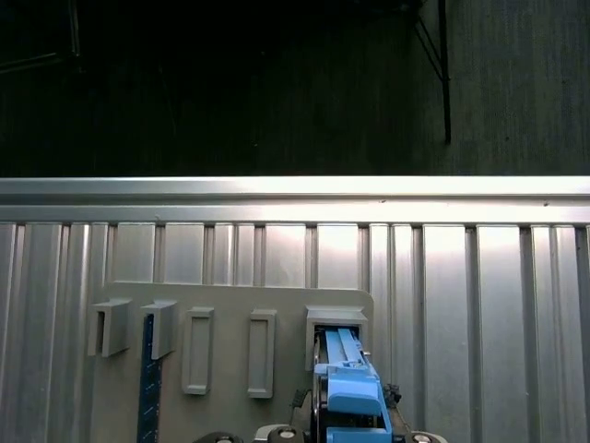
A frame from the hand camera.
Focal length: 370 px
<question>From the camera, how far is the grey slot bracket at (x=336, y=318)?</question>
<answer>The grey slot bracket at (x=336, y=318) sits about 0.234m away.</answer>
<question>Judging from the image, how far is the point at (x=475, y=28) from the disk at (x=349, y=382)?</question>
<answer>My estimate is 1.250m.</answer>
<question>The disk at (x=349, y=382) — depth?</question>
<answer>Around 0.120m.</answer>
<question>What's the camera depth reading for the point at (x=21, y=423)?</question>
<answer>Depth: 0.275m.</answer>
